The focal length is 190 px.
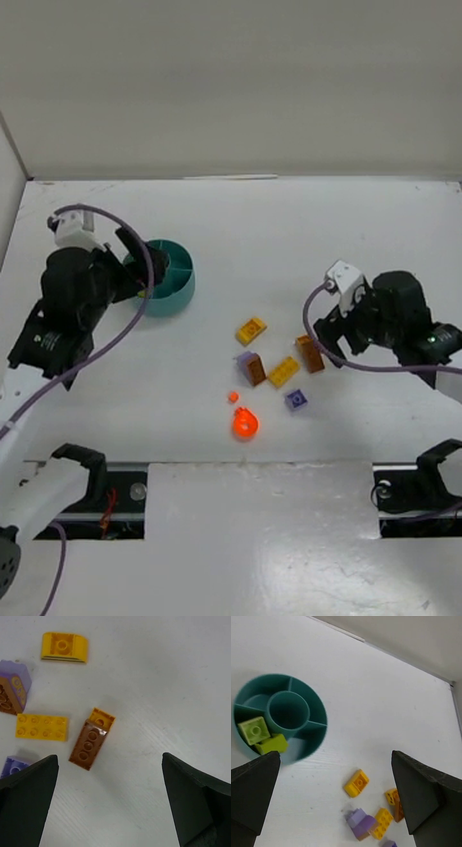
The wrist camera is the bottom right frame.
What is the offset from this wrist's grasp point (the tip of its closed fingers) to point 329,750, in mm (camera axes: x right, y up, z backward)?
(-29, -25, -278)

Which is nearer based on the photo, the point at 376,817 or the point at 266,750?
the point at 266,750

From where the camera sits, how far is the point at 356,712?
0.50 metres

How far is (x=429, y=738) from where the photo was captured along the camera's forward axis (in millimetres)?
645

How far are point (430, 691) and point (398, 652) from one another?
0.646 feet

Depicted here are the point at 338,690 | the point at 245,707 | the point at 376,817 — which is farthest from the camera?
the point at 338,690

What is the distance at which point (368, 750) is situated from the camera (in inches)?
19.19

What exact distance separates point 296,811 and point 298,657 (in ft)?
1.13

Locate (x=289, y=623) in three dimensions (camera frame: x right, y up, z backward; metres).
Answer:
(-0.142, 0.267, -0.463)

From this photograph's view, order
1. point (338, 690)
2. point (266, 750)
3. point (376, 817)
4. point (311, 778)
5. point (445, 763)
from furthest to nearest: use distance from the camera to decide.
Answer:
1. point (445, 763)
2. point (338, 690)
3. point (376, 817)
4. point (311, 778)
5. point (266, 750)

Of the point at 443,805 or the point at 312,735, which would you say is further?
the point at 312,735

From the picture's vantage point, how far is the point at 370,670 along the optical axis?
1.905 feet

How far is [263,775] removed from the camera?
0.391 ft

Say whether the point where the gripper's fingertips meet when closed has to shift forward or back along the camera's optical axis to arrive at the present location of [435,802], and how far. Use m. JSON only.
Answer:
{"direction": "back", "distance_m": 0.067}

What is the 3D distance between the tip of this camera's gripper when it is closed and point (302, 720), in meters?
0.17

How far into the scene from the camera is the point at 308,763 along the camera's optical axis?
0.39 m

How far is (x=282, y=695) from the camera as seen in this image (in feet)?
0.92

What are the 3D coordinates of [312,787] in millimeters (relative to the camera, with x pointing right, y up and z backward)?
(-71, -114, -382)

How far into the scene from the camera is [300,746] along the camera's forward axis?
371 mm

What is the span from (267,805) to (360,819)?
29.9 cm

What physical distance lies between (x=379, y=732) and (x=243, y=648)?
379mm

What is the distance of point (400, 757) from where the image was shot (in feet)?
0.42

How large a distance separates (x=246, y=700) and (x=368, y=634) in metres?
0.45

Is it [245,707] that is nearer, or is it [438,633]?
[245,707]

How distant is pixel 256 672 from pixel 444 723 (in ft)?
2.18

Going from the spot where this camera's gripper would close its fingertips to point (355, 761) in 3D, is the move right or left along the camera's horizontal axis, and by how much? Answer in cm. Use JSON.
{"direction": "right", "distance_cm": 3.2}

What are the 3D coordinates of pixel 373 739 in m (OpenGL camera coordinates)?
(0.073, -0.023, -0.508)
